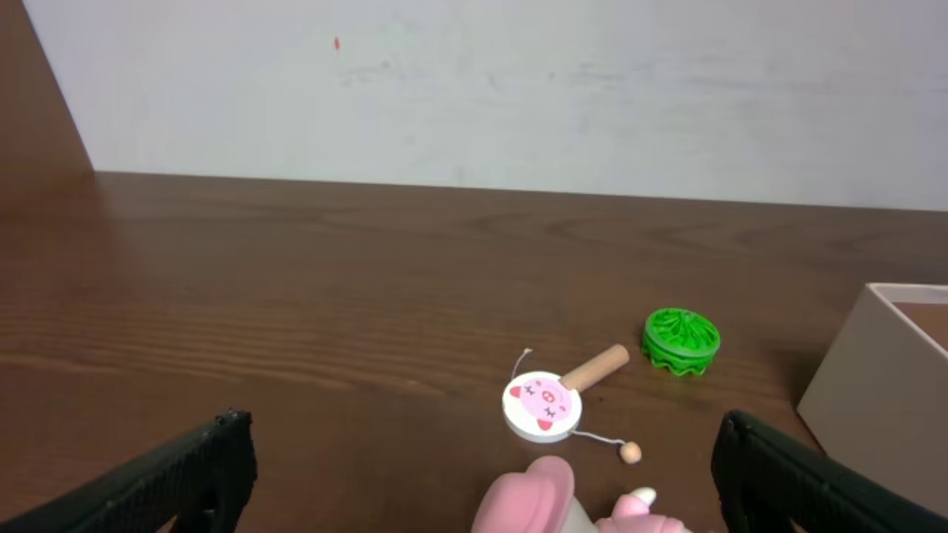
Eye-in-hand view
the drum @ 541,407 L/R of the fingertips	right
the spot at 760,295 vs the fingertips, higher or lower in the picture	higher
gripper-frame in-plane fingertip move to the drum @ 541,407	right: 3.9 cm / down: 13.8 cm
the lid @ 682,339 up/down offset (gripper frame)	down: 12.3 cm
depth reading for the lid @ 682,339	33.9 cm
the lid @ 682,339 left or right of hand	right
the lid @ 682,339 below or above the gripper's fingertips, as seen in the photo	above
